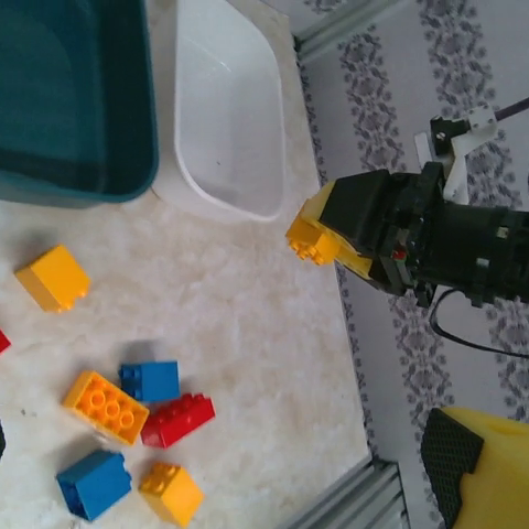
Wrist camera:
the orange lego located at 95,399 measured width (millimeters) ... 33
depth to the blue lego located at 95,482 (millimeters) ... 310
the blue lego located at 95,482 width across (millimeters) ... 49
